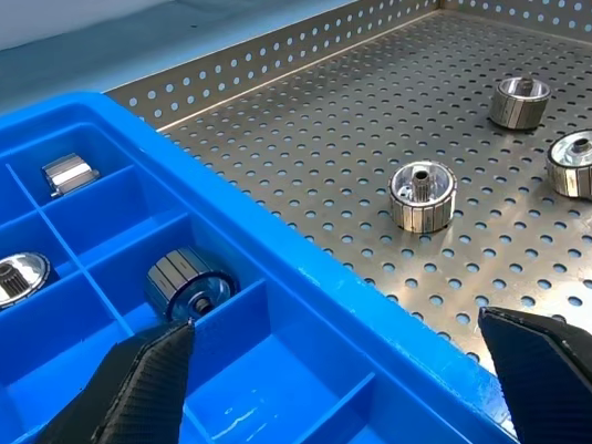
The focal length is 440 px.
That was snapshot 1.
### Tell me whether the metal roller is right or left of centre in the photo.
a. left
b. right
b. right

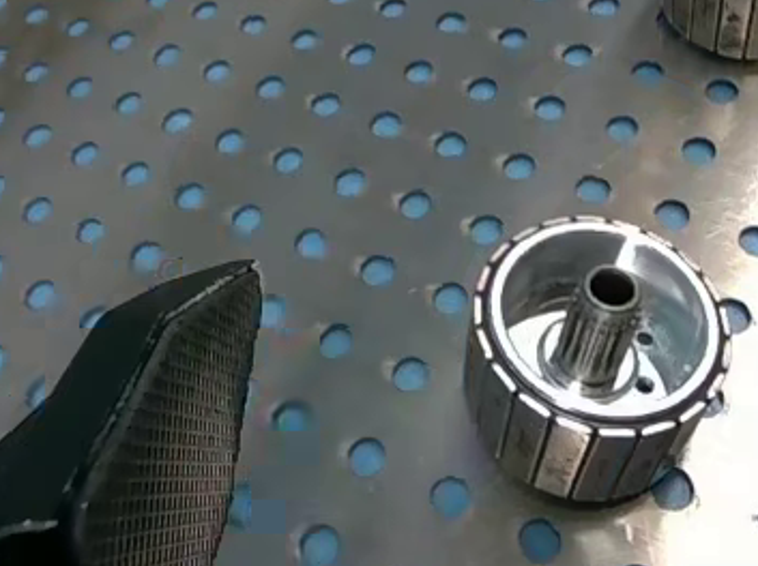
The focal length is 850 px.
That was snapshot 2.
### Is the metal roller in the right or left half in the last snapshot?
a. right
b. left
a. right

